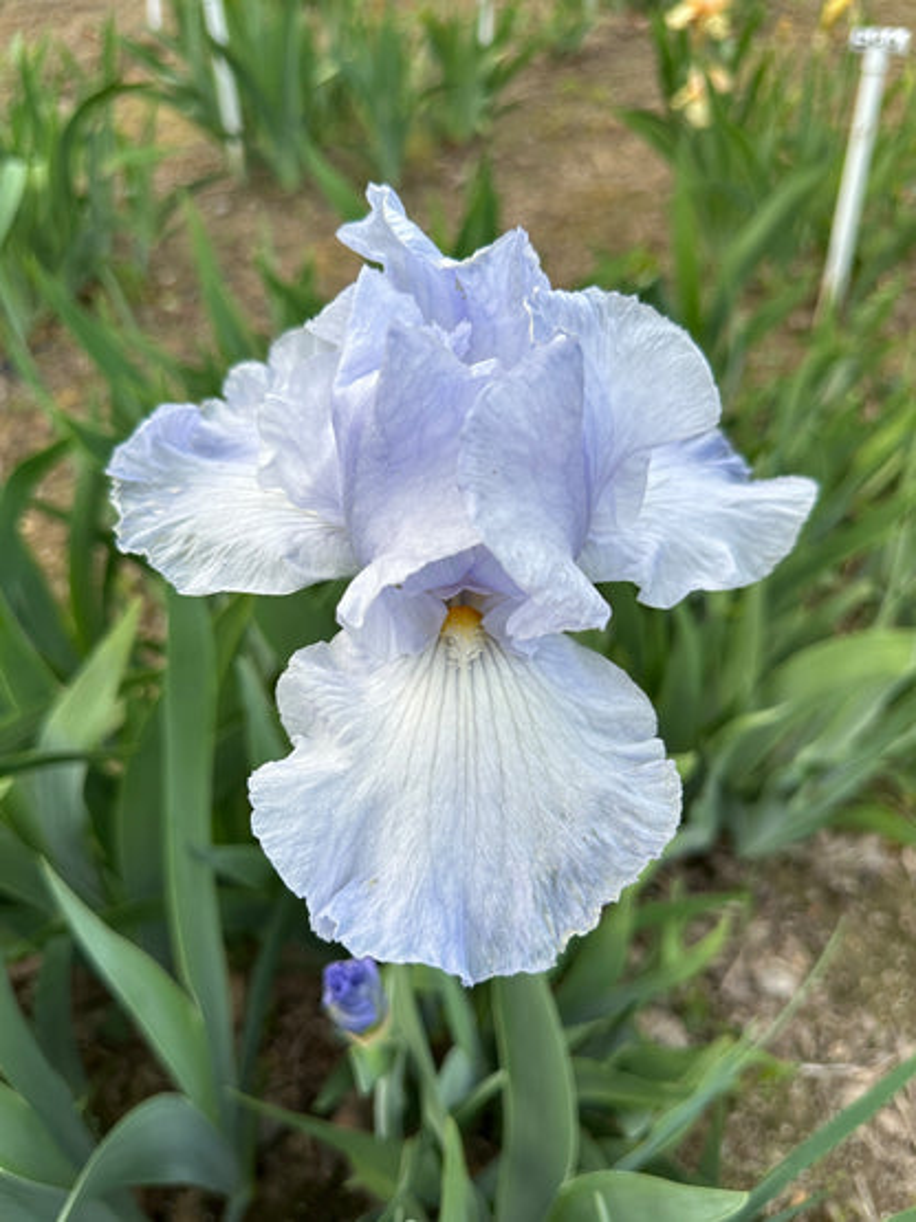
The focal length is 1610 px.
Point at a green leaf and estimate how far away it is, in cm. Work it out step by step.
Position in the image: (192, 820)
Opposite edges: (179, 595), (219, 1079)
Apparent size = √((219 − 179)² + (1079 − 595)²) = 486 px
Physical size ≈ 12.2 cm
Depth = focal length × physical size ÷ apparent size = 1610 × 12.2 ÷ 486 = 40.4 cm
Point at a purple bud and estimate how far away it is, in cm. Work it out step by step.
Position in the image: (353, 996)
Opposite edges: (342, 961), (364, 1033)
Apparent size = √((364 − 342)² + (1033 − 961)²) = 75 px
Physical size ≈ 1.7 cm
Depth = focal length × physical size ÷ apparent size = 1610 × 1.7 ÷ 75 = 36.5 cm
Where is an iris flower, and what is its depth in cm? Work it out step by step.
Position in the image: (461, 584)
Opposite edges: (388, 188), (467, 980)
Apparent size = √((467 − 388)² + (980 − 188)²) = 796 px
Physical size ≈ 16.7 cm
Depth = focal length × physical size ÷ apparent size = 1610 × 16.7 ÷ 796 = 33.8 cm
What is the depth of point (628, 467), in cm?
34.2
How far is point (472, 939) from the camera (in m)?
0.33
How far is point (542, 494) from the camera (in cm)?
32.3
